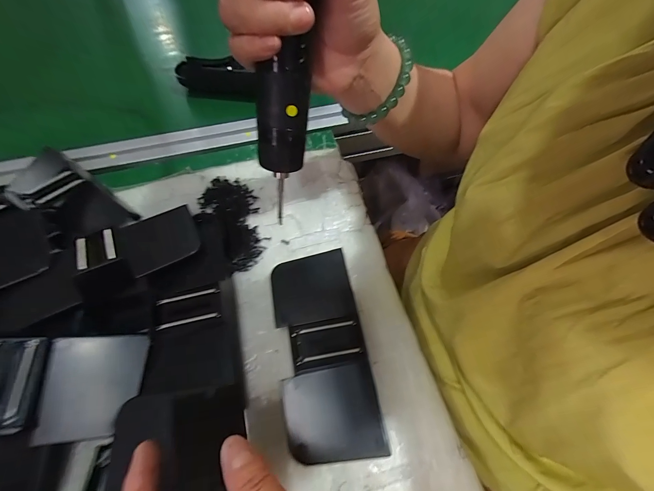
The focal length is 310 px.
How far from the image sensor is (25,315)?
23.6cm

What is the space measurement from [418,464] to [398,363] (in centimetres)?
7.1

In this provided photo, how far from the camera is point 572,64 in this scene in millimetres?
170

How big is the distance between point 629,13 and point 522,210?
0.330 ft

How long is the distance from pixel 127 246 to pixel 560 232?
31.9 cm

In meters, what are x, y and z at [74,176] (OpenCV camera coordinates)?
(-0.273, -0.074, 0.334)

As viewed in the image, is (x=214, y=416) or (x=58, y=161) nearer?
(x=214, y=416)

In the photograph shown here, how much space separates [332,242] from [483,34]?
2.325 m

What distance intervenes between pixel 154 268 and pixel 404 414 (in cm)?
24.1

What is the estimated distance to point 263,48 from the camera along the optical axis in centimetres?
16.5

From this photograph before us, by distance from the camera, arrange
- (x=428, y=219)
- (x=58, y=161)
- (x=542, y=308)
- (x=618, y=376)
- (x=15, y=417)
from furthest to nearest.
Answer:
1. (x=428, y=219)
2. (x=58, y=161)
3. (x=15, y=417)
4. (x=542, y=308)
5. (x=618, y=376)

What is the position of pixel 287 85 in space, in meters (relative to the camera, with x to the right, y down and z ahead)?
(-0.023, -0.094, 0.182)

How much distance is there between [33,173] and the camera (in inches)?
14.22

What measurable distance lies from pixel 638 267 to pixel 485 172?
9.6 cm

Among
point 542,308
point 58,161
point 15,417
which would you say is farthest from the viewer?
point 58,161

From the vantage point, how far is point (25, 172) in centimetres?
36.6

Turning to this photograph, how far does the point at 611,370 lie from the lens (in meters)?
0.144

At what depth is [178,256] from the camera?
0.908ft

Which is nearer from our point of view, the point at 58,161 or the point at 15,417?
the point at 15,417

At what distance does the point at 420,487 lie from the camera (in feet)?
0.741

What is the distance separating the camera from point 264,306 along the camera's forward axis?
290mm

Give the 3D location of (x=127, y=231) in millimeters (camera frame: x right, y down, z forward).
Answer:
(-187, -13, 291)

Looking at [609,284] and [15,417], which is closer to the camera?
[609,284]
